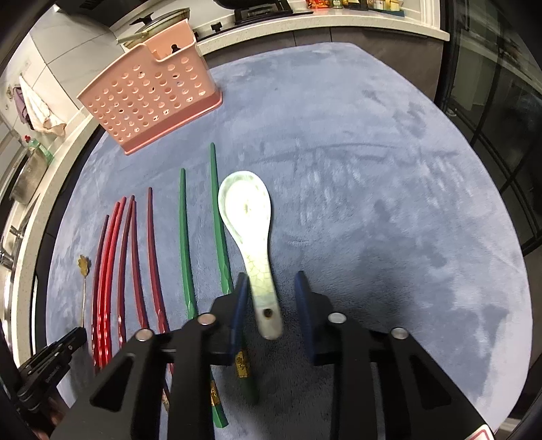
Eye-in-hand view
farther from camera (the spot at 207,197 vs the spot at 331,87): The spot at 331,87
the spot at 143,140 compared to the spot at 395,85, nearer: The spot at 395,85
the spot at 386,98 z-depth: 19 centimeters
